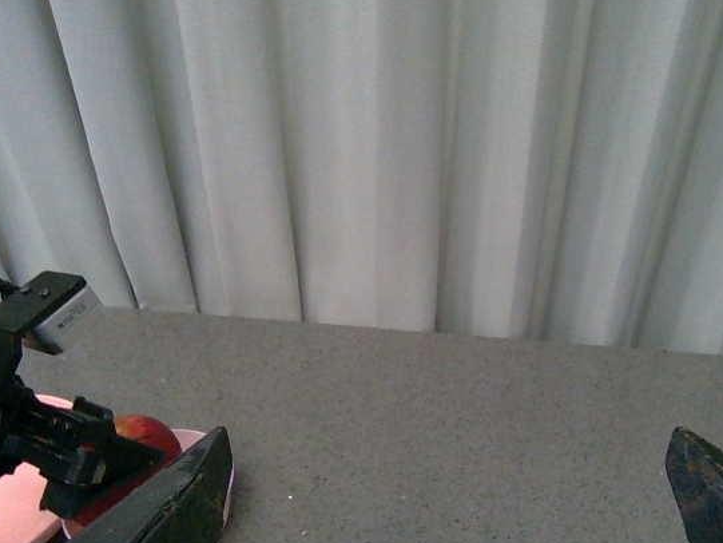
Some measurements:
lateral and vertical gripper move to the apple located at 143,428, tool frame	left: 18.7cm; down: 18.5cm
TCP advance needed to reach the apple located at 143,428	21.1cm
